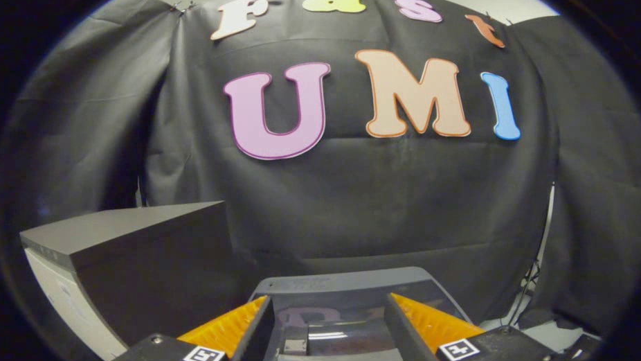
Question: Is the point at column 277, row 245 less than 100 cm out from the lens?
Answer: yep

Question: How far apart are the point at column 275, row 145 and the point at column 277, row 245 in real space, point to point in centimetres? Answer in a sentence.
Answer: The point at column 275, row 145 and the point at column 277, row 245 sit about 32.6 cm from each other.

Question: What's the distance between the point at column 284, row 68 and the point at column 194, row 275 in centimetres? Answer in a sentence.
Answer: The segment joining the point at column 284, row 68 and the point at column 194, row 275 has a length of 60.5 cm.

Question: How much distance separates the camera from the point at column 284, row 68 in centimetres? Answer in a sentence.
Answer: The estimated depth of the point at column 284, row 68 from the camera is 56.8 cm.

